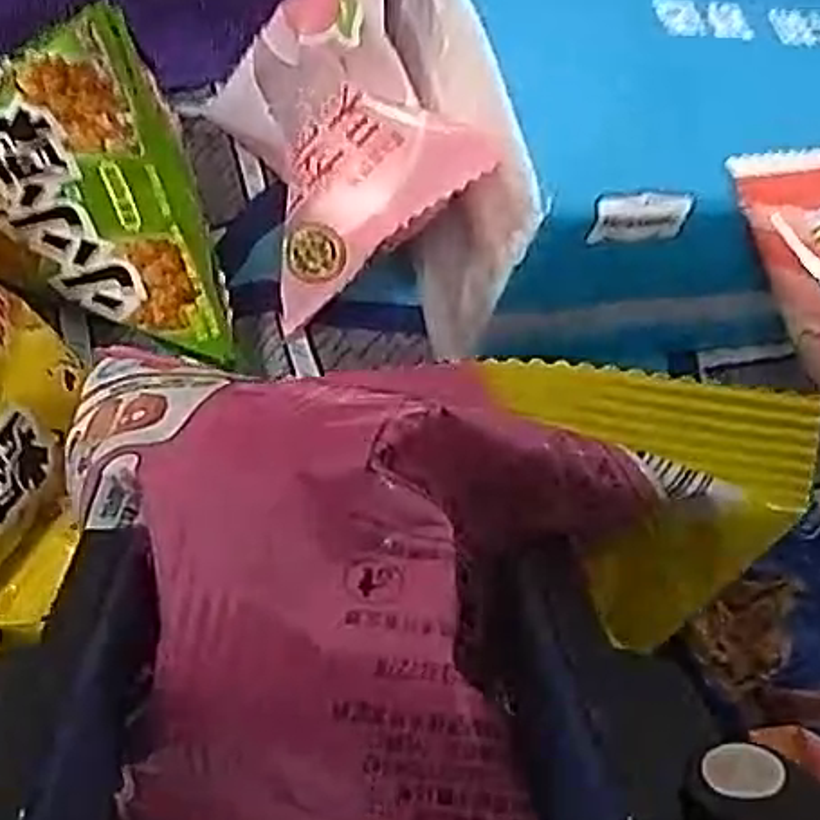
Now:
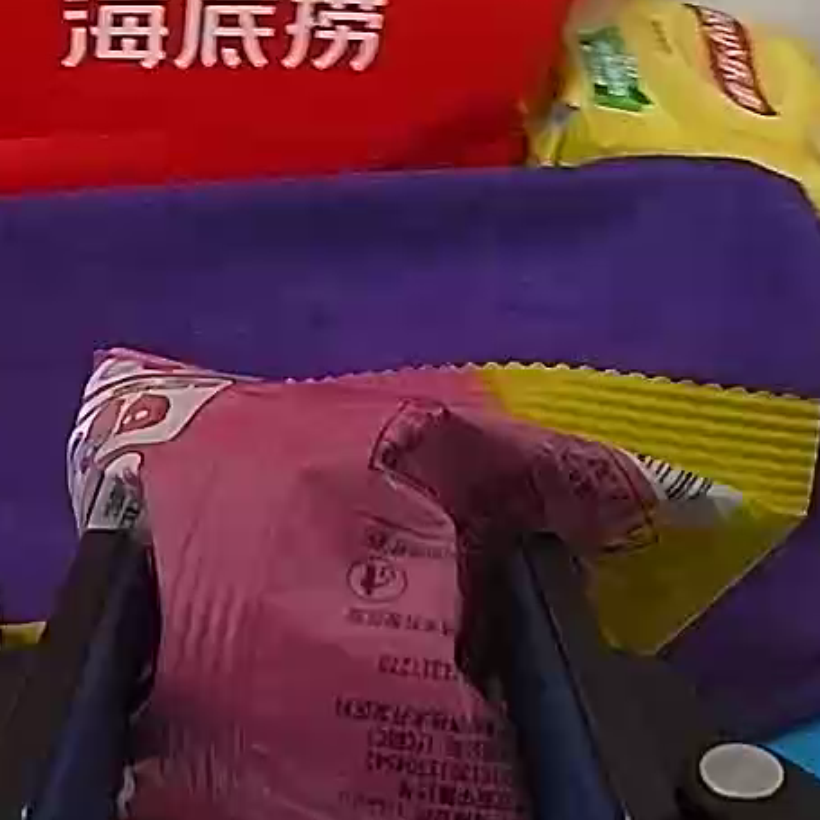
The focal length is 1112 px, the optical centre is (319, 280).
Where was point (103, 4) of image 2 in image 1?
out of view
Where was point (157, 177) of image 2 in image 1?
out of view
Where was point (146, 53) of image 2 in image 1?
out of view
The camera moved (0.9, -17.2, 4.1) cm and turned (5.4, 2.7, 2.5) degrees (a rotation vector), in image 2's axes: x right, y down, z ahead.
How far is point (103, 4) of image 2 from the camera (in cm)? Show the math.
Same point in image 1: out of view, so can't triangulate
Depth by eye ≈ 30.6 cm
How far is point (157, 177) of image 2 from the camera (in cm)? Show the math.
Same point in image 1: out of view, so can't triangulate
Depth by eye ≈ 35.0 cm
